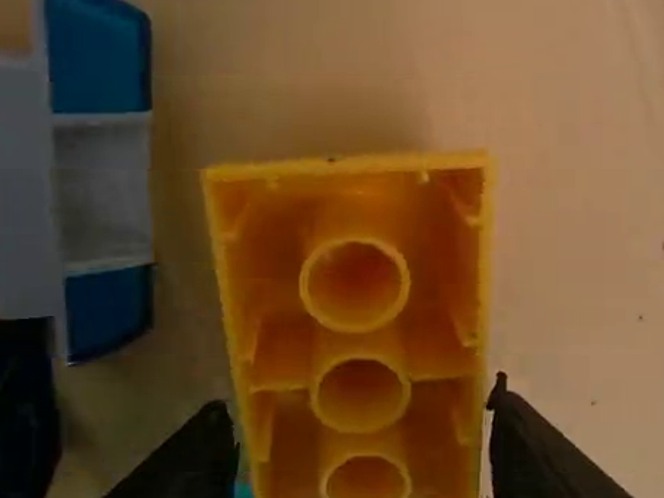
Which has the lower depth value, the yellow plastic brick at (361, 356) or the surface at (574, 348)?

The yellow plastic brick at (361, 356)

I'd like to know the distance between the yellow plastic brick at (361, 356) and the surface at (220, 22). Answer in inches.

2.0 in

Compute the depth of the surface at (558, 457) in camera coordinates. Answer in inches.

2.8 in

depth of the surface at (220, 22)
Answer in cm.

8.0 cm

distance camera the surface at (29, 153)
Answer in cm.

6.9 cm

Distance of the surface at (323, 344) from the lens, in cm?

7.7 cm

